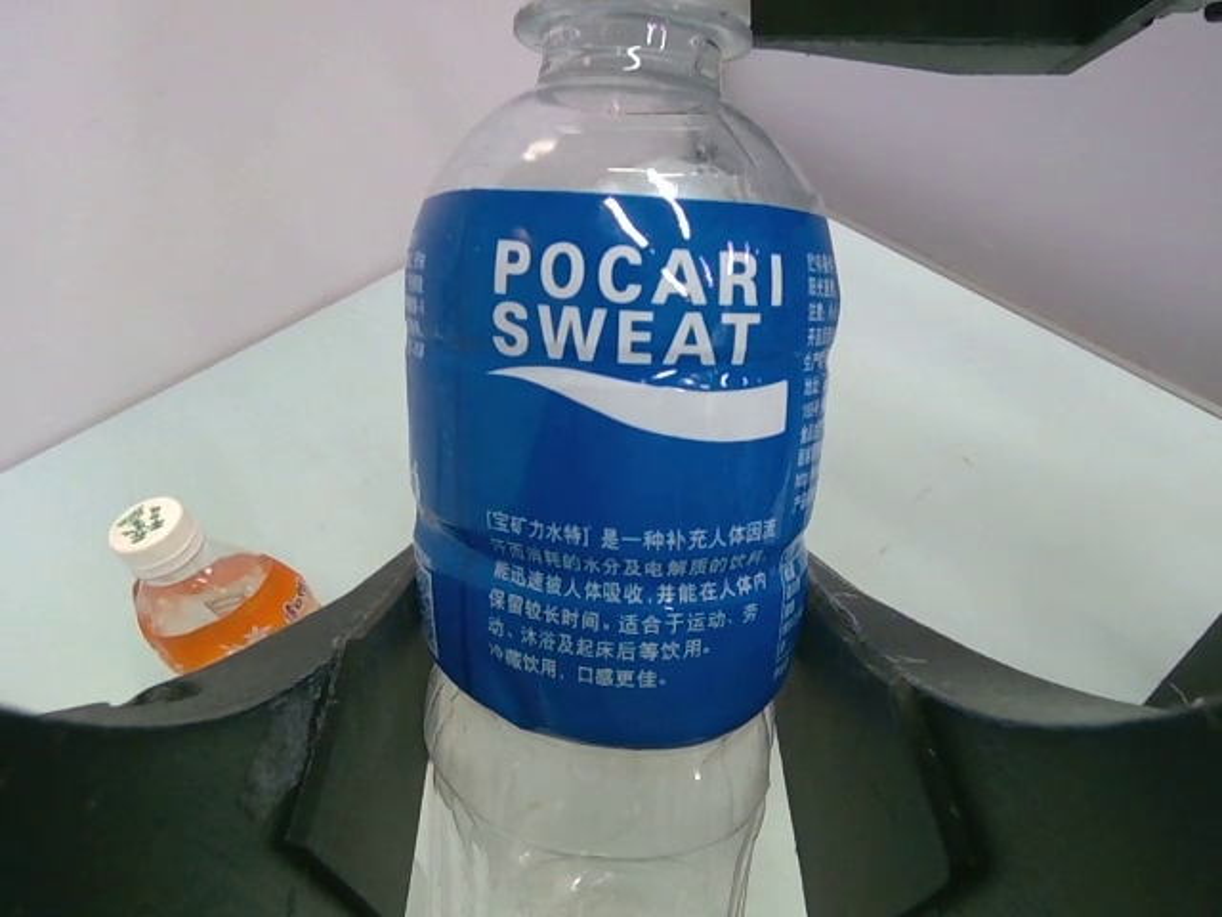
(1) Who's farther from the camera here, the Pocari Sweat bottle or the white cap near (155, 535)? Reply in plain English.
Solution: The white cap sits farther back.
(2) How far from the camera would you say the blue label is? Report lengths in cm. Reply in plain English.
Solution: Somewhere near 9 cm.
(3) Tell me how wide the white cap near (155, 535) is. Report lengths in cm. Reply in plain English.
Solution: It measures about 3 cm.
